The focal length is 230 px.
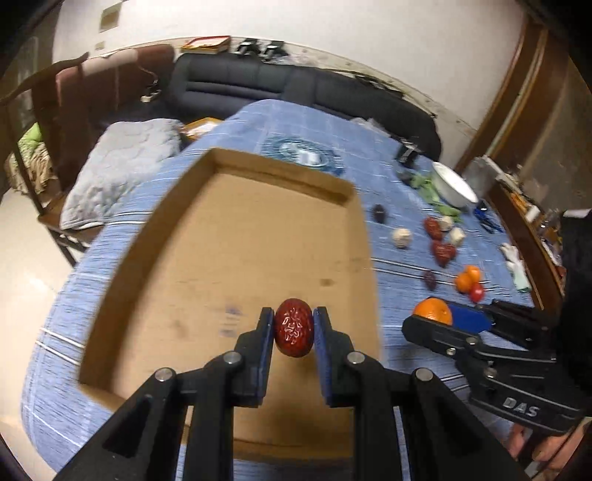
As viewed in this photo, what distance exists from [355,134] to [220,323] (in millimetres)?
570

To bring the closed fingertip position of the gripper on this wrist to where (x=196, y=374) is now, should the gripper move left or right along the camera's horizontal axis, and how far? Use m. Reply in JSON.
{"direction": "left", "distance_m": 0.036}

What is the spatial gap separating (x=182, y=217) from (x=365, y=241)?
193 millimetres

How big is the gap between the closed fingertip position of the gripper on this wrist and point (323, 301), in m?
0.080

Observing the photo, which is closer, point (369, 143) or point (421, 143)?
point (369, 143)

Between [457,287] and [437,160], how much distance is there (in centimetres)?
132.6

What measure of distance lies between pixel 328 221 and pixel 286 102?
0.467 meters

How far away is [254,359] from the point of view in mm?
82

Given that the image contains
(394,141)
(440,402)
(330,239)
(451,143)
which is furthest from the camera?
(451,143)

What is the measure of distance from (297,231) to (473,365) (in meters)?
0.209

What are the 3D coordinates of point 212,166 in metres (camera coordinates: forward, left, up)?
(0.272, 0.105, 0.117)

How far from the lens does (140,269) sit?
0.524 ft

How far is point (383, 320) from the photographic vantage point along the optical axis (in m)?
0.211

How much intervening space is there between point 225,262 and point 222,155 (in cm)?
15.2

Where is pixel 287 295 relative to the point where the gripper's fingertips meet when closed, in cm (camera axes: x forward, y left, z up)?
(6.7, 0.4, -0.1)

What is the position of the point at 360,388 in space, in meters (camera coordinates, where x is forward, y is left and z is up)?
(0.065, -0.023, -0.045)

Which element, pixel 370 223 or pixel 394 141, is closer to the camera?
pixel 370 223

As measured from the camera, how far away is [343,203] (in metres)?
0.301

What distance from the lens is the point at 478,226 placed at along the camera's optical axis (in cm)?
44.5

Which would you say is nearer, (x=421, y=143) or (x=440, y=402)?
(x=440, y=402)

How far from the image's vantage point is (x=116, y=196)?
0.465m

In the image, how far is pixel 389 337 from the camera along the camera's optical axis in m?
0.200

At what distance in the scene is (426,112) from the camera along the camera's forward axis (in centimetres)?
105.9

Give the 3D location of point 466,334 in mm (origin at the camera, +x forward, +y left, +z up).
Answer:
(102, -105, -48)

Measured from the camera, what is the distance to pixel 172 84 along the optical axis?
3.225 ft

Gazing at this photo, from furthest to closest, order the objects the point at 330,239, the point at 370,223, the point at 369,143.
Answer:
the point at 369,143 → the point at 370,223 → the point at 330,239

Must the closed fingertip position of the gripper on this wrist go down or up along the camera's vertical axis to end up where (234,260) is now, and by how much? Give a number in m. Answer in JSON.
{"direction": "up", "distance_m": 0.030}
